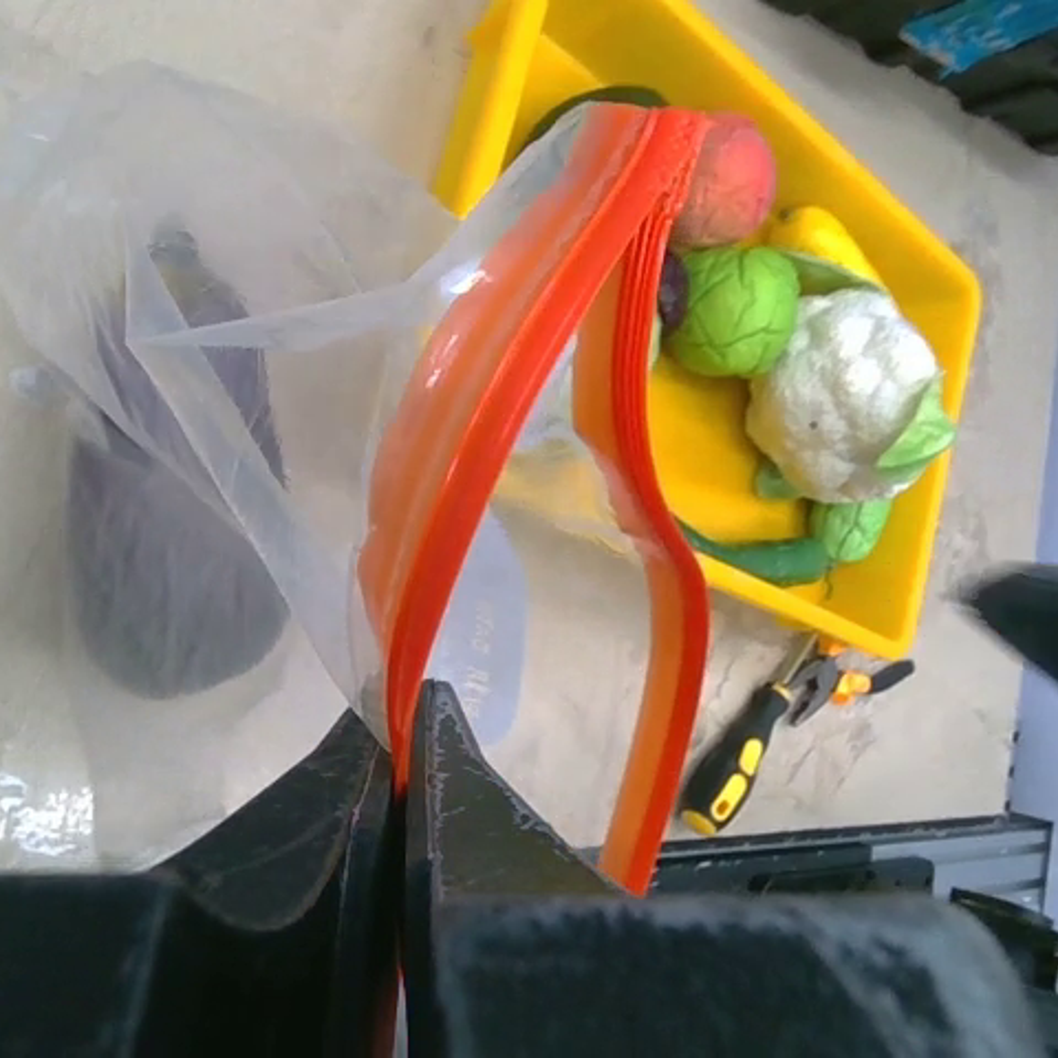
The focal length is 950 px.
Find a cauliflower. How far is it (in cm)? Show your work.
Position in the image: (849, 424)
Edge pixels: (773, 461), (920, 337)
Size in the image = √((920 - 773)² + (461 - 337)²) = 192 px
Physical size ≈ 9.3 cm
Distance from the camera = focal length × physical size / size in the image = 950 × 9.3 / 192 = 46.0 cm
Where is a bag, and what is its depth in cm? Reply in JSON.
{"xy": [206, 252], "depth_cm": 34.4}
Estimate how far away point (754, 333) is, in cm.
46.6
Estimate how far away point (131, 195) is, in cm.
33.7
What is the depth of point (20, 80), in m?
0.329
